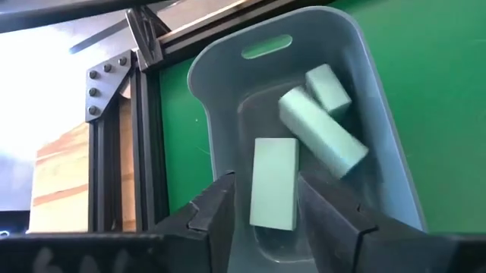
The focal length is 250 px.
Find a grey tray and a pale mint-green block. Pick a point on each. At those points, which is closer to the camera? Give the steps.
Grey tray: pixel (380, 144), depth ≈ 12.7 cm
Pale mint-green block: pixel (273, 182), depth ≈ 16.0 cm
Comparison: 12.7 < 16.0
Closer to the camera: grey tray
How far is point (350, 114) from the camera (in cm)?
16.1
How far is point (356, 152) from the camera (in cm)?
13.1
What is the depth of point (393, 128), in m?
0.107
